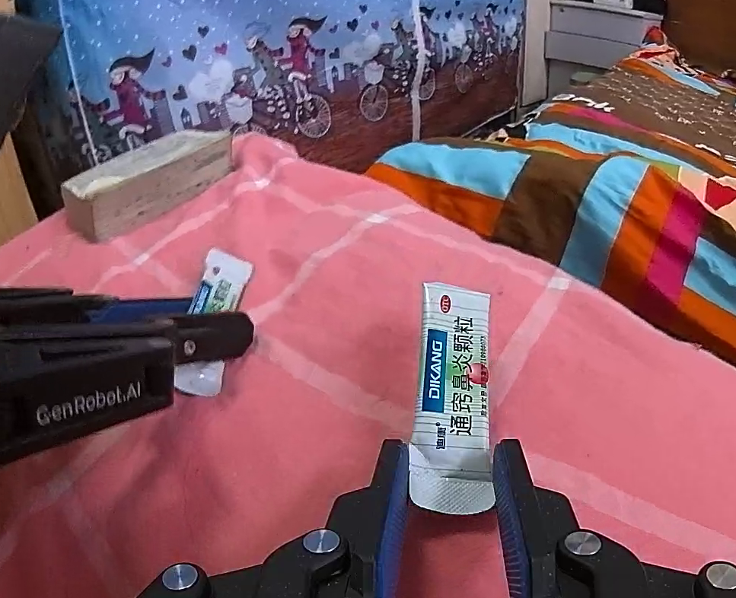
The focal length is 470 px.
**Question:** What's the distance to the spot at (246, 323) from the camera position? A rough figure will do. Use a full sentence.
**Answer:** The distance from the camera to the spot at (246, 323) is 18 cm.

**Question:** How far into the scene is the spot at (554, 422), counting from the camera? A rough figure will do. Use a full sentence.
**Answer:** The distance from the camera to the spot at (554, 422) comes out to 14 cm.

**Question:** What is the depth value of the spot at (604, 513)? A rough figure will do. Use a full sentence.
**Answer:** The camera sees the spot at (604, 513) at a depth of 11 cm.

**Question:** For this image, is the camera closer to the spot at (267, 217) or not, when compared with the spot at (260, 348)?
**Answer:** No.

